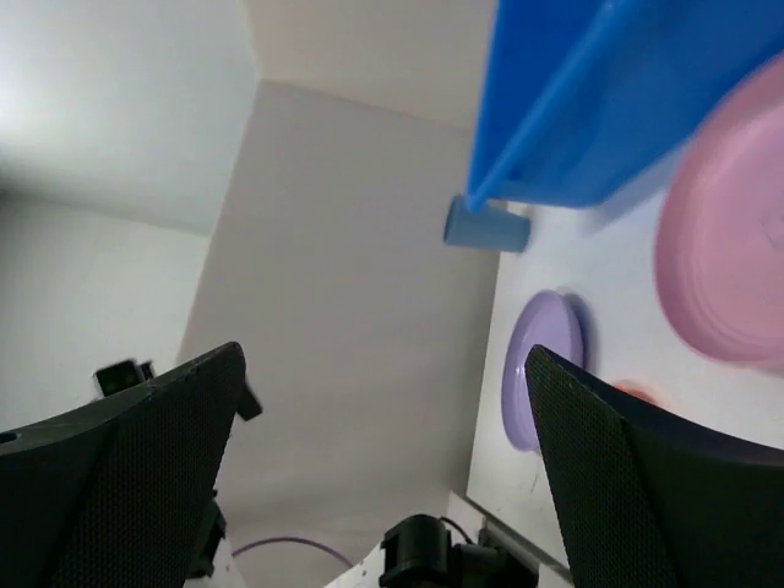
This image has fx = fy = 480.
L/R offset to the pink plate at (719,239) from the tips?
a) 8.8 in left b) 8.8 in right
b) 8.8 in right
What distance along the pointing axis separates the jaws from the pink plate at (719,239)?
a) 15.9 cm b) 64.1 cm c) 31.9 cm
a) 15.9 cm
